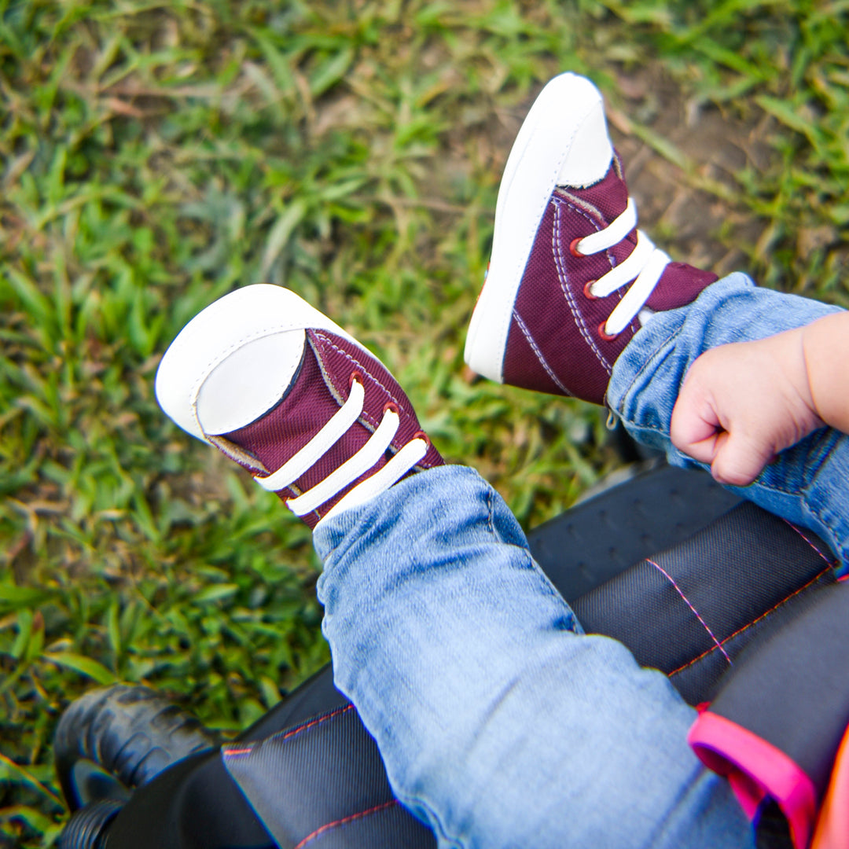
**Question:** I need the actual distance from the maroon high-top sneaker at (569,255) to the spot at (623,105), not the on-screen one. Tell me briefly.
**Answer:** Close to 118 mm.

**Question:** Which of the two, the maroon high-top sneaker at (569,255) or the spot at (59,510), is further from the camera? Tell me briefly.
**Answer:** That's the spot at (59,510).

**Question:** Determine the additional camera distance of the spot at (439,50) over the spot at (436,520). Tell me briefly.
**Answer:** 123 mm farther.

